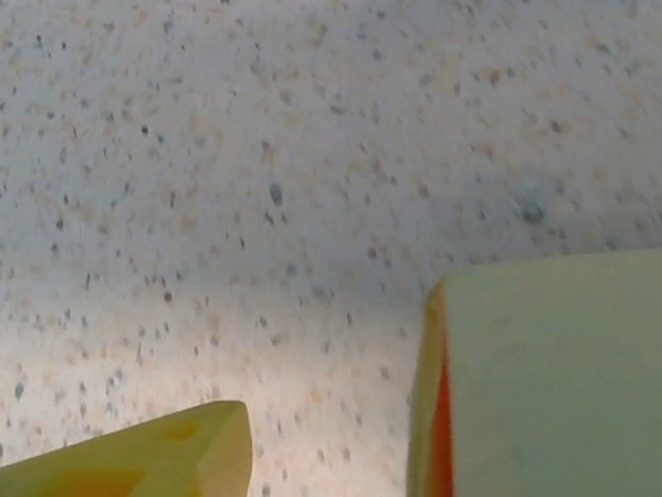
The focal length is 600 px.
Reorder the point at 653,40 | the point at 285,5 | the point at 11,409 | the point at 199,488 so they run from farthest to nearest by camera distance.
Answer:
the point at 11,409
the point at 285,5
the point at 653,40
the point at 199,488

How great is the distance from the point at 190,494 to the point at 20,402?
130mm

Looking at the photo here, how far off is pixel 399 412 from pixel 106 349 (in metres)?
0.083

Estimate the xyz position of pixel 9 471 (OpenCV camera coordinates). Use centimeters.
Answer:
(-3.7, 2.6, 7.2)

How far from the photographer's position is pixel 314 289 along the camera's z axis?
15.4 centimetres

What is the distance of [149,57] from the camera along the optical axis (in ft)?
0.534

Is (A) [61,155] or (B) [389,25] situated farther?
(A) [61,155]

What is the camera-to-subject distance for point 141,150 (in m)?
0.165

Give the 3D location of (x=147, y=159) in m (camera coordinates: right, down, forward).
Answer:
(-0.050, -0.024, 0.164)

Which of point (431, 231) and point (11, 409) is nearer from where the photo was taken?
point (431, 231)

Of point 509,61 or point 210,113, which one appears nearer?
point 509,61

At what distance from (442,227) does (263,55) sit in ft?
0.211

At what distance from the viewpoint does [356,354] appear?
0.500ft

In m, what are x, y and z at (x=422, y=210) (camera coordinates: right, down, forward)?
(0.023, -0.009, 0.146)

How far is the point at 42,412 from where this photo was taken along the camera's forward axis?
0.177 metres

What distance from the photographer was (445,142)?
0.471 ft

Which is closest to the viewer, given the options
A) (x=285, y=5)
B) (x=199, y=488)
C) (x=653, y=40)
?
(x=199, y=488)

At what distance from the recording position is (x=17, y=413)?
0.179 meters

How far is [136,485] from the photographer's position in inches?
2.82

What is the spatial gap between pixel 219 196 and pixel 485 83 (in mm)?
74

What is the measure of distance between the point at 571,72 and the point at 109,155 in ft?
0.404

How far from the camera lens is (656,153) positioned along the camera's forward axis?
0.131 m

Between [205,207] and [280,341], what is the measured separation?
41 millimetres
